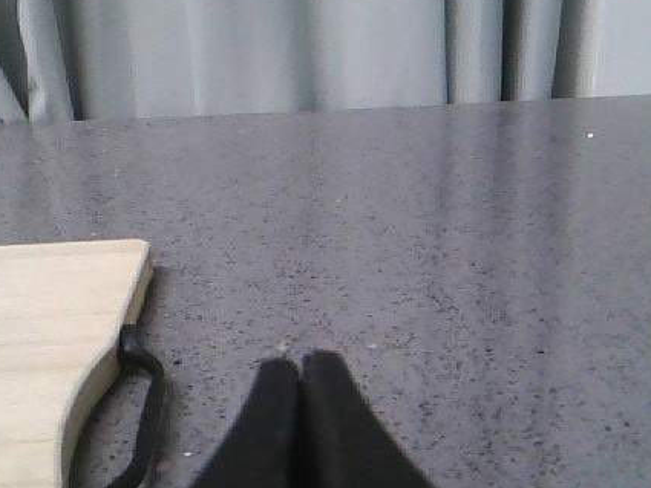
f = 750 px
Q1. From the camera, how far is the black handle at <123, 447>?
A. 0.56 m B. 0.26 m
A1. B

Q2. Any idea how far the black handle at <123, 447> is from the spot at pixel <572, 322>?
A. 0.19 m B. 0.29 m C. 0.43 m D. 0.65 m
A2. A

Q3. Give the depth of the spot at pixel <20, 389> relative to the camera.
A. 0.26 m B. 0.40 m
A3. A

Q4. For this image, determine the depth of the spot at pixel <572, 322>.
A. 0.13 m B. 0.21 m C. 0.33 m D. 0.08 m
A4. C

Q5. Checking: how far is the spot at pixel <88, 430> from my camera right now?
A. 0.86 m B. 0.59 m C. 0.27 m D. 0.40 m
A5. C

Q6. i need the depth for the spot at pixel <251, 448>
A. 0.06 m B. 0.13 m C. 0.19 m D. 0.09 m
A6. D

